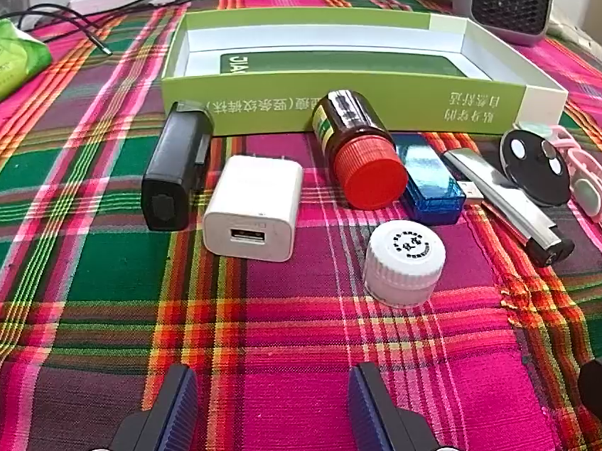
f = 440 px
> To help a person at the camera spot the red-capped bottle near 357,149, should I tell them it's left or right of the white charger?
right
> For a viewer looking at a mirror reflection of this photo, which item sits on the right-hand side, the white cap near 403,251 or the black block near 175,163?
the black block
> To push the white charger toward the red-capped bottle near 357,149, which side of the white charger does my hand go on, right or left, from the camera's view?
left
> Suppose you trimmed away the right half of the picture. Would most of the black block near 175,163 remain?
yes
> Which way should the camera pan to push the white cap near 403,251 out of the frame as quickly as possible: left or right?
left
